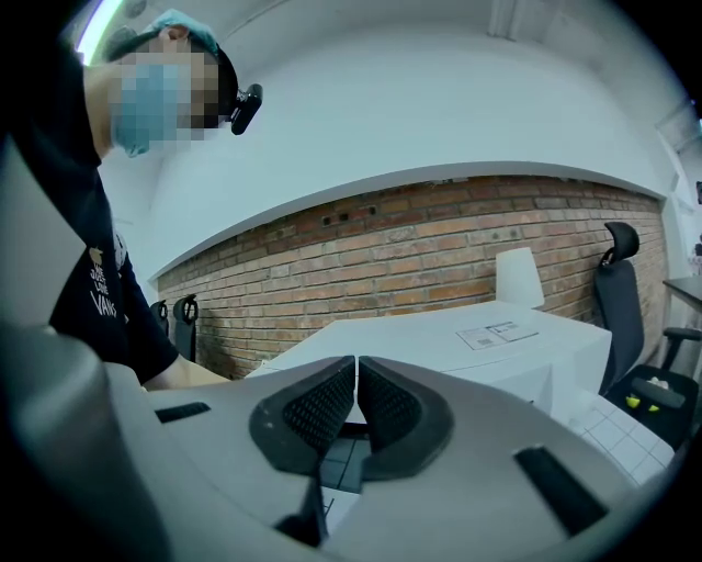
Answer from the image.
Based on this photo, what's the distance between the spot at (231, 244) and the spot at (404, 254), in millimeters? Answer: Around 925mm.
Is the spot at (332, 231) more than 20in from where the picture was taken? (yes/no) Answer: yes
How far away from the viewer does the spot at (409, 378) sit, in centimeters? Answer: Looks like 7.3cm.
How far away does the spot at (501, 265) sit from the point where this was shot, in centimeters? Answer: That's 41.0cm.
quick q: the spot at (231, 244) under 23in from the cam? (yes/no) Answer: no
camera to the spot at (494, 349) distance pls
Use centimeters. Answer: It's 14.1cm away.
